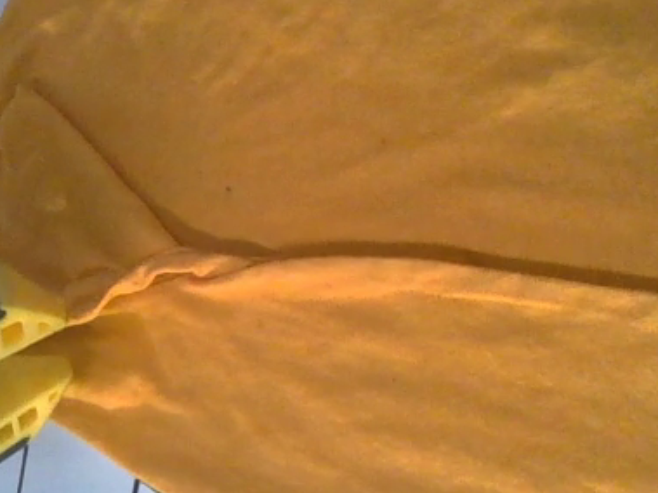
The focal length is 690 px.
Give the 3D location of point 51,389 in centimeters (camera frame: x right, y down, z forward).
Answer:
(-12.4, 6.4, 29.2)

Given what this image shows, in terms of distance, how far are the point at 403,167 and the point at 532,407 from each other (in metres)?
0.085

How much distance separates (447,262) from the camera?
215 millimetres

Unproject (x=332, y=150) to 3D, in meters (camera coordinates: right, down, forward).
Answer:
(0.001, -0.034, 0.251)

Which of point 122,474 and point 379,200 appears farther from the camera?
point 122,474

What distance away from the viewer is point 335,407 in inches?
9.36

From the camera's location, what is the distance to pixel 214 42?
0.962 feet

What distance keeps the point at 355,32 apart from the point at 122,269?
0.477 ft

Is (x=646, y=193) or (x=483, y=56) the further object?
(x=483, y=56)

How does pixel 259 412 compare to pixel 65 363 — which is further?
pixel 65 363

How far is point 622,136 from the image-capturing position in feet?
0.631

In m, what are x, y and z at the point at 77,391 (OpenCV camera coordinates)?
(-0.123, 0.071, 0.321)

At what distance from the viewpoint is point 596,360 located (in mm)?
189

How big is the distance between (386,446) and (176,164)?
0.154m

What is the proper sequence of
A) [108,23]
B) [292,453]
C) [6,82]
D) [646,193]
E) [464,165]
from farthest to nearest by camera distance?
[6,82] > [108,23] > [292,453] > [464,165] > [646,193]

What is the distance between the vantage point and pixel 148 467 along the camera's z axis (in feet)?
0.958

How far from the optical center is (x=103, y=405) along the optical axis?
0.312 m

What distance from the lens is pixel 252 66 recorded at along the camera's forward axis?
27.9cm

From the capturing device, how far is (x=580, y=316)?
0.191 m

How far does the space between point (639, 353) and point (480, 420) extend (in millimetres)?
49

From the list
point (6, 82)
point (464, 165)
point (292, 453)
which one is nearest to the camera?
point (464, 165)

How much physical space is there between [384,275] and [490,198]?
41 mm

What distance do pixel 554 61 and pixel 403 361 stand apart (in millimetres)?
99
